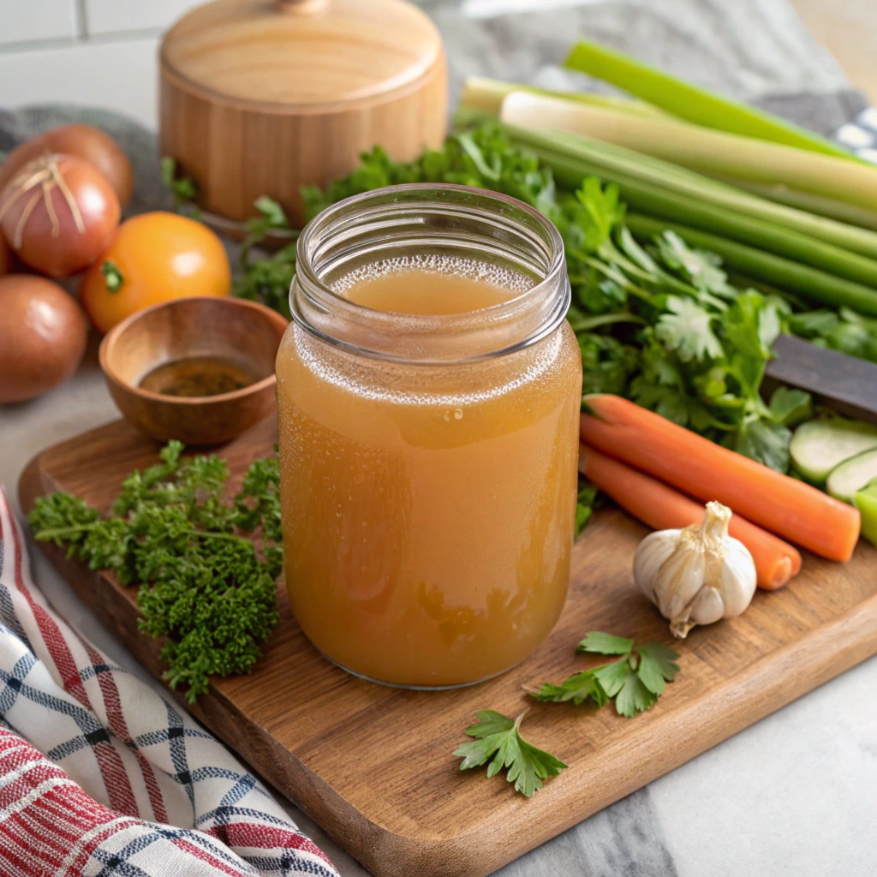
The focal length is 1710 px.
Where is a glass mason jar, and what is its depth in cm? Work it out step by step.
Location: (428, 440)
Edge pixels: (425, 686), (432, 187)
Span in pixels = sqrt((432 - 425)^2 + (686 - 187)^2) = 499 px
True span ≈ 14.2 cm
Distance from the camera = focal length * true span / span in pixels = 1710 * 14.2 / 499 = 48.7 cm
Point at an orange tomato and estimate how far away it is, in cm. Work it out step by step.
Location: (154, 267)
Edge pixels: (79, 295), (221, 241)
Span in pixels = sqrt((221 - 79)^2 + (295 - 241)^2) = 152 px
True span ≈ 5.8 cm
Distance from the camera = focal length * true span / span in pixels = 1710 * 5.8 / 152 = 65.2 cm
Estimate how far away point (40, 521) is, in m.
0.568
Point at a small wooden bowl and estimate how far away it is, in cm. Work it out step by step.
Location: (189, 340)
Edge pixels: (107, 380), (276, 353)
Span in pixels = sqrt((276 - 107)^2 + (380 - 353)^2) = 171 px
True span ≈ 6.2 cm
Distance from the camera = focal length * true span / span in pixels = 1710 * 6.2 / 171 = 62.0 cm
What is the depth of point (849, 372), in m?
0.605
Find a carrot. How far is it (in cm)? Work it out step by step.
Location: (720, 475)
Edge pixels: (586, 407), (856, 539)
Span in pixels = sqrt((856 - 586)^2 + (539 - 407)^2) = 301 px
True span ≈ 10.2 cm
Distance from the camera = focal length * true span / span in pixels = 1710 * 10.2 / 301 = 57.9 cm
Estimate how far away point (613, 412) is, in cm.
59.4
